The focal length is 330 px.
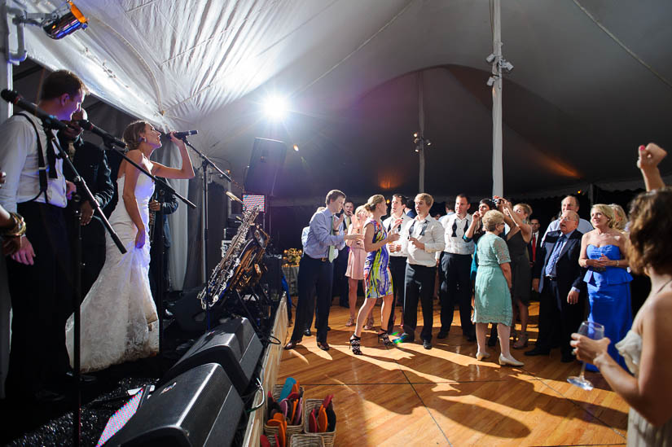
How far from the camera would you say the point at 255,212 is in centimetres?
354

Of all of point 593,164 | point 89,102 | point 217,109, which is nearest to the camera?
point 89,102

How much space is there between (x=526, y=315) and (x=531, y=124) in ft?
19.3

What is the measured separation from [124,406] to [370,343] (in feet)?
8.70

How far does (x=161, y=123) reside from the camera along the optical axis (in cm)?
334

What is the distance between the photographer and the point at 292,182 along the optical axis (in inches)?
420

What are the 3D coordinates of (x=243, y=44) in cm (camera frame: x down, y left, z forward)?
(-167, 86, 304)

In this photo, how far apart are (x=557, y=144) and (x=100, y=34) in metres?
8.87

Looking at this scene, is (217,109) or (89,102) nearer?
(89,102)

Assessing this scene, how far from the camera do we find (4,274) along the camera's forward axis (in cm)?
153

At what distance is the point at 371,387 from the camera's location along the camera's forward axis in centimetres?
258

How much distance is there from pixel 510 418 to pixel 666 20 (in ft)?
18.8

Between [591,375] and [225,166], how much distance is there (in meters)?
6.26

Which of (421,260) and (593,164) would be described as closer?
(421,260)

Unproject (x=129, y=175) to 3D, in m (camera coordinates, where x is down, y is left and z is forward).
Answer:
(-0.30, 1.28, 2.02)

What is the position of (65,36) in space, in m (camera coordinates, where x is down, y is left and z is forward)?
(-1.04, 1.50, 1.81)

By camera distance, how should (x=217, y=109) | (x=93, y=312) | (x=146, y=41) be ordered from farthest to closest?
1. (x=217, y=109)
2. (x=146, y=41)
3. (x=93, y=312)

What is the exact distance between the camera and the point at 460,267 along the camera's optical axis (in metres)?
3.92

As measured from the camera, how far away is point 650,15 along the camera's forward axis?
4477 mm

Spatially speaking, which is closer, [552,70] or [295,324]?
[295,324]

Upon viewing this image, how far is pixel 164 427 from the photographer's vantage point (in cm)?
85

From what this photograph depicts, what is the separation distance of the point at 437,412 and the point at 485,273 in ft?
4.64

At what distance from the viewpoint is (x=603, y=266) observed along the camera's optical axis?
2771 mm
